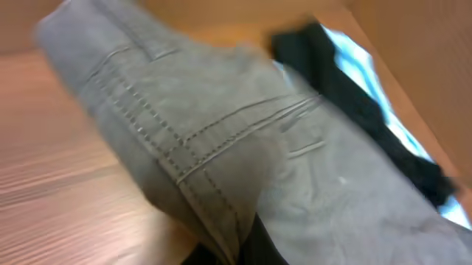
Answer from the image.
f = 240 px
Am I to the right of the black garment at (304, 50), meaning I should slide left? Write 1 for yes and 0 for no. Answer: 0
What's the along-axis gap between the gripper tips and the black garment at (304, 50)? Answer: It's 299 millimetres.
